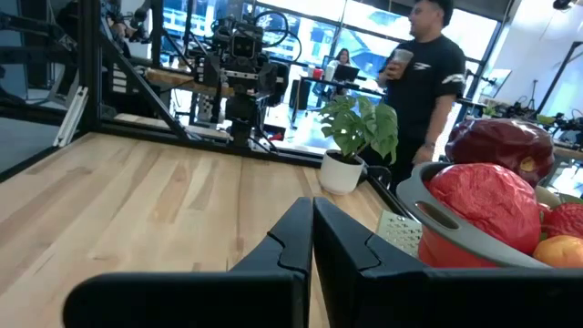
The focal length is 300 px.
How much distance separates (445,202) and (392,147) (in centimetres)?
39.0

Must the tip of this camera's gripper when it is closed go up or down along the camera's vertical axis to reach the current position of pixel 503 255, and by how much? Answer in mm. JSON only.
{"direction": "down", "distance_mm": 32}

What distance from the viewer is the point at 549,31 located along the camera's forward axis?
399.5cm

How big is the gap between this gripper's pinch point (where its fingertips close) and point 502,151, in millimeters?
211

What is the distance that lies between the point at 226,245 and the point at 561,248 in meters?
0.380

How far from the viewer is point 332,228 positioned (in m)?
0.079

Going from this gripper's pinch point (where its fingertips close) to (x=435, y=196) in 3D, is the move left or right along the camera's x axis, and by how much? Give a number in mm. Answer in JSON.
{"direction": "right", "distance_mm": 98}

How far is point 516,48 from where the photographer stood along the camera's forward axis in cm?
421.3

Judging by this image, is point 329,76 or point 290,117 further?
point 329,76

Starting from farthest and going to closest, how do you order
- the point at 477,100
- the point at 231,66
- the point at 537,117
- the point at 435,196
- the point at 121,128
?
the point at 477,100
the point at 537,117
the point at 121,128
the point at 231,66
the point at 435,196

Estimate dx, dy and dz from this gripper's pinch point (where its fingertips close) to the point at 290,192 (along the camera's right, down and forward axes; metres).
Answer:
(-0.011, 0.048, 0.545)

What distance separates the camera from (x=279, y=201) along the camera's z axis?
604 mm

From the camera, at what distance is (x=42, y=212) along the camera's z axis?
418mm

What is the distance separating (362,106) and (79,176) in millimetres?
552

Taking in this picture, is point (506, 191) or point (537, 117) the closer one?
point (506, 191)

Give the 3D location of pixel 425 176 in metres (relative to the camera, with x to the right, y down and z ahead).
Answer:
(0.126, 0.013, 0.275)

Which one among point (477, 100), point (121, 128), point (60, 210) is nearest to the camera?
point (60, 210)

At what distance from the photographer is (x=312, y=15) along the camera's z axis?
414.1 centimetres

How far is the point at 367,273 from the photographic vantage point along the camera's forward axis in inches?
2.24

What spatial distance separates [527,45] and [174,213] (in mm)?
5353

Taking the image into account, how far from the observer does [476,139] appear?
262mm

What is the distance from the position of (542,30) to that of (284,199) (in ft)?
17.202

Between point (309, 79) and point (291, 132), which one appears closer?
point (291, 132)

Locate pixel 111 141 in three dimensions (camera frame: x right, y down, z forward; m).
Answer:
(-0.417, -0.048, 0.688)

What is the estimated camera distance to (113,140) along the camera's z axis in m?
0.696

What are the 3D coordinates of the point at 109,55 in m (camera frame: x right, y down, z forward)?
(-0.403, -0.239, 0.656)

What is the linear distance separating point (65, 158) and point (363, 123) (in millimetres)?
585
